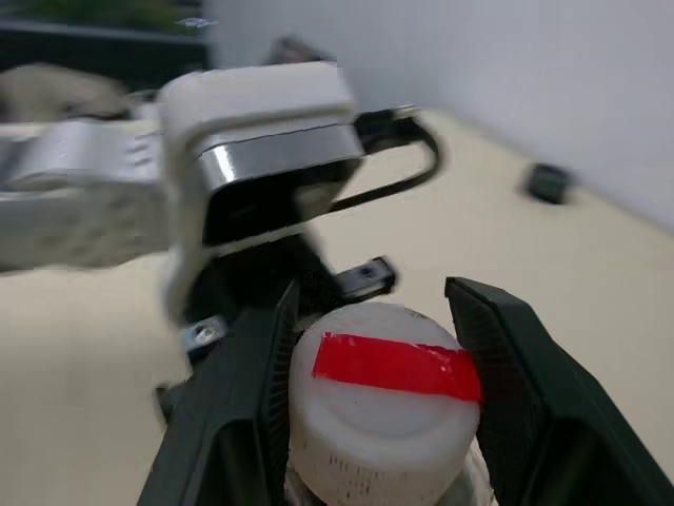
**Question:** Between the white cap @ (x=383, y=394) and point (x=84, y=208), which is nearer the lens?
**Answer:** the white cap @ (x=383, y=394)

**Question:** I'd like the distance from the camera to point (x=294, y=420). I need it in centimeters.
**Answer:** 8.0 cm

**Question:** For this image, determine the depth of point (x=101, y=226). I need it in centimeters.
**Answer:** 16.2 cm

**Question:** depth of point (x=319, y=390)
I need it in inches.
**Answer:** 3.1 in

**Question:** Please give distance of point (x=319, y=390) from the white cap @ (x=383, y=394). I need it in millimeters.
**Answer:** 12 mm

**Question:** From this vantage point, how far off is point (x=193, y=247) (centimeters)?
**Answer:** 13.0 cm

